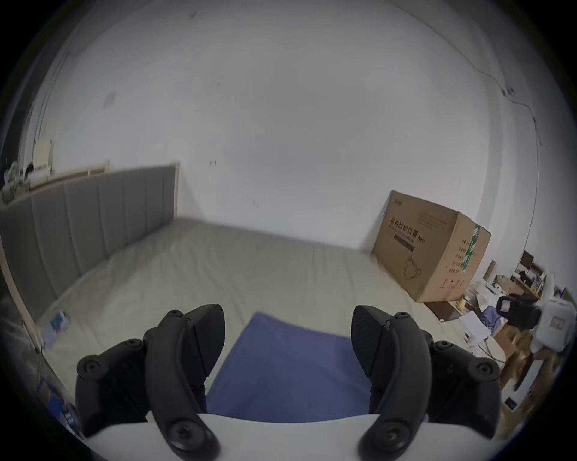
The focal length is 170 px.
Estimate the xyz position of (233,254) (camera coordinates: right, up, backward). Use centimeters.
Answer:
(-26.5, -11.0, -79.2)

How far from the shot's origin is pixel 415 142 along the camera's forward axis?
948 millimetres

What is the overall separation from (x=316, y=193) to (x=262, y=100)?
71.1 cm

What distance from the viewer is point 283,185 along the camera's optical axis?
1.066 meters

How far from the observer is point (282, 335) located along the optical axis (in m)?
0.423

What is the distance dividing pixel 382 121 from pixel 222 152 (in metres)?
1.110

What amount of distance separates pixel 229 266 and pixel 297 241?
533 millimetres

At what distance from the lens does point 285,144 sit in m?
0.977

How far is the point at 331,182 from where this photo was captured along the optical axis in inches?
42.15

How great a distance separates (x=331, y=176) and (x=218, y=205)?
0.773 metres

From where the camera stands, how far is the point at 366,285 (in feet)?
2.477

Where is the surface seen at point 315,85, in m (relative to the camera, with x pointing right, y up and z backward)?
(0.170, 0.936, -0.830)

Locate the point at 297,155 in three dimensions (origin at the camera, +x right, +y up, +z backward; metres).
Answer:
(0.056, 0.479, -1.003)

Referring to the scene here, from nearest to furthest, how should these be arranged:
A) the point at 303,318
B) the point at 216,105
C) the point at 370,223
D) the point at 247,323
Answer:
the point at 247,323, the point at 303,318, the point at 216,105, the point at 370,223

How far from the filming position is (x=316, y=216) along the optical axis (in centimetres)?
114.6

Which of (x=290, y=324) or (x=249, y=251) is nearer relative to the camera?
(x=290, y=324)

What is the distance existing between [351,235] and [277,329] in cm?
94.5

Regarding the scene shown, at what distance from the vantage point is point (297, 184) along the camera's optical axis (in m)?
1.069

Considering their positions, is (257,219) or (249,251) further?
(257,219)

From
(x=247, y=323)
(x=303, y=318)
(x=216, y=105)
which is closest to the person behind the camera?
(x=247, y=323)

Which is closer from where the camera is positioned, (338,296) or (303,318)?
(303,318)

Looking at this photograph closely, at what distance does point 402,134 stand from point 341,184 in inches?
25.22

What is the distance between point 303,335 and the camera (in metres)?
0.433
